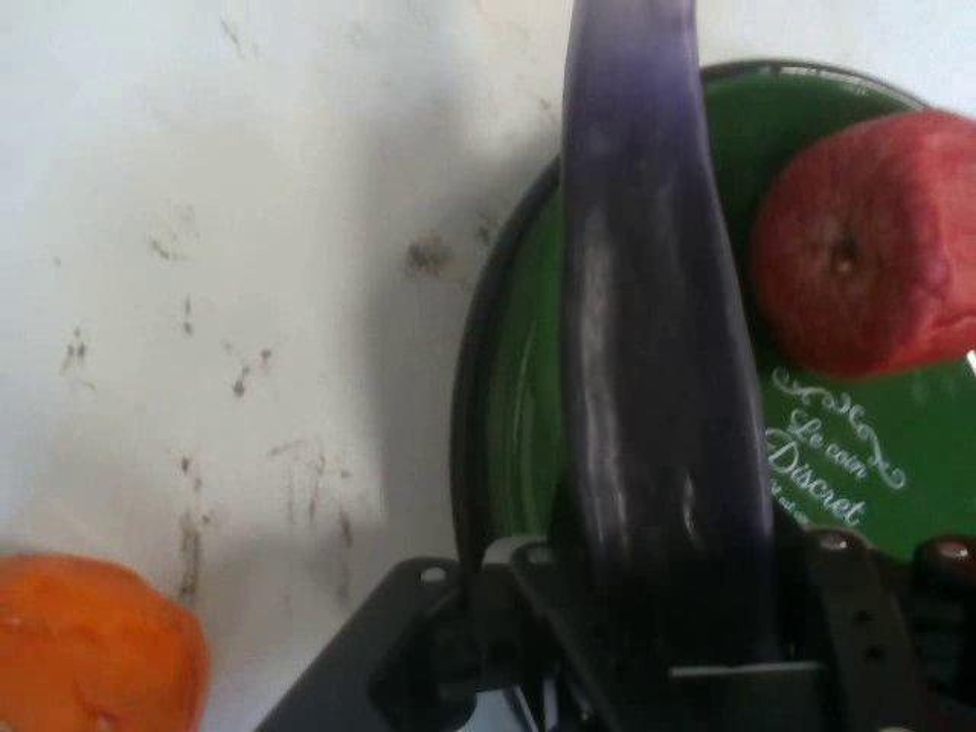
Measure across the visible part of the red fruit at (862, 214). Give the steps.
True span ~ 5.9 cm
Opposite edges: (862, 122), (862, 377)
Apparent span = 377 - 122 = 255 px
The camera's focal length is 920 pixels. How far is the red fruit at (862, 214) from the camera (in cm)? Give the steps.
Depth = focal length * true span / apparent span = 920 * 5.9 / 255 = 21.3 cm
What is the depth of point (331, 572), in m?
0.213
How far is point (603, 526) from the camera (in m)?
0.152
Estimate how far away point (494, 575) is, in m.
0.139
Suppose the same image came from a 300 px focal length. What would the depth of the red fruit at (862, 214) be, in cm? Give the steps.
Depth = focal length * true span / apparent span = 300 * 5.9 / 255 = 6.9 cm
